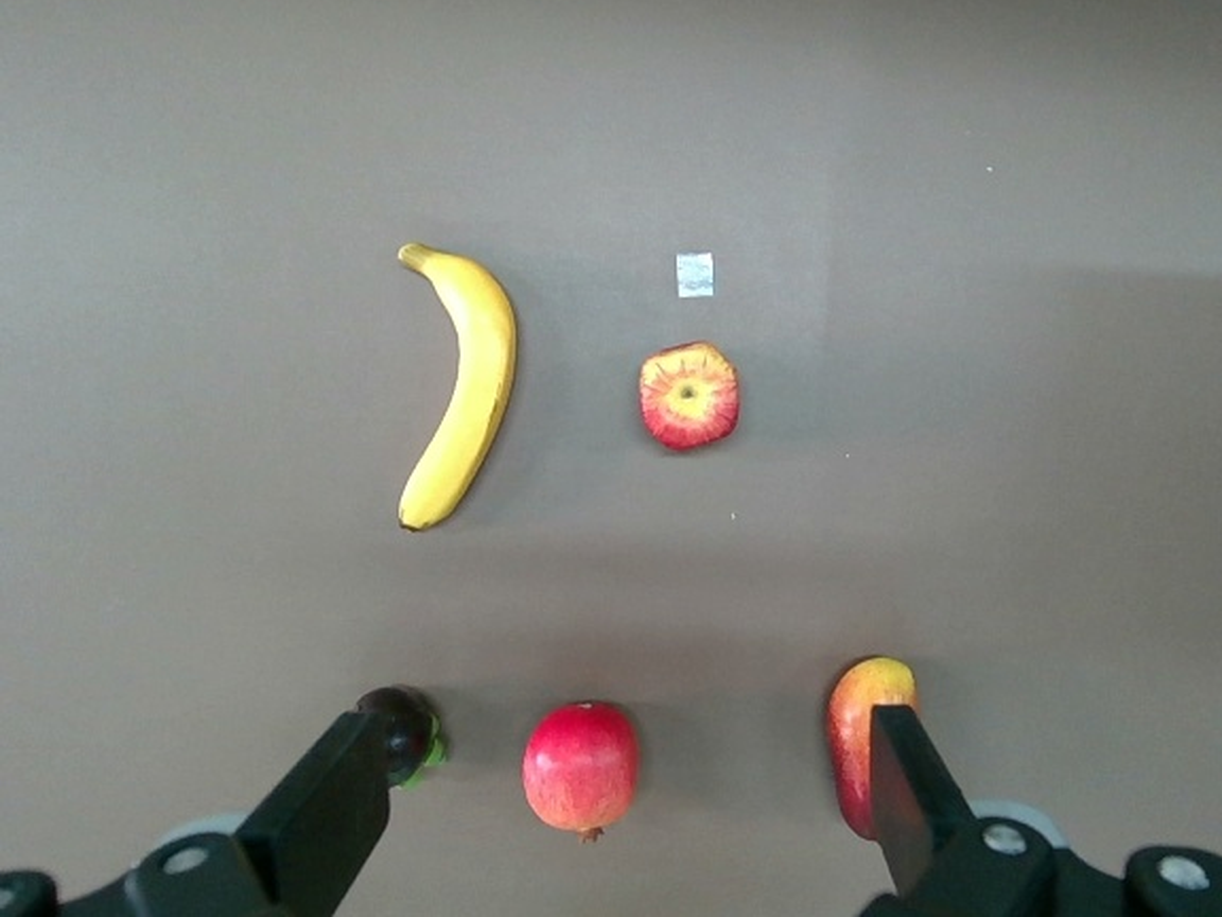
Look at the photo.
What displacement of the banana at [478, 306], in camera-frame left/right, up/down and forward/back, would make it coincide with the pomegranate at [582, 756]?
A) right: 7.0 centimetres / down: 28.5 centimetres / back: 2.0 centimetres
B) left: 7.0 centimetres / down: 28.5 centimetres / back: 2.0 centimetres
C) left: 7.0 centimetres / up: 28.5 centimetres / back: 2.0 centimetres
D) right: 7.0 centimetres / up: 28.5 centimetres / back: 2.0 centimetres
Answer: A
Does the width of the pomegranate exceed 3.3 centimetres?
A) No
B) Yes
Answer: B
Compared with the pomegranate, is the apple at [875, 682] further right or left in the photo?
A) right
B) left
Answer: A
What is the camera-frame offset (left/right, up/down, forward/back) of the apple at [875, 682] relative to the small pale tag at [690, 264]?
A) right: 12.1 centimetres / down: 27.9 centimetres / back: 2.6 centimetres
B) left: 12.1 centimetres / up: 27.9 centimetres / back: 2.6 centimetres
C) right: 12.1 centimetres / up: 27.9 centimetres / back: 2.6 centimetres
D) left: 12.1 centimetres / down: 27.9 centimetres / back: 2.6 centimetres
Answer: A
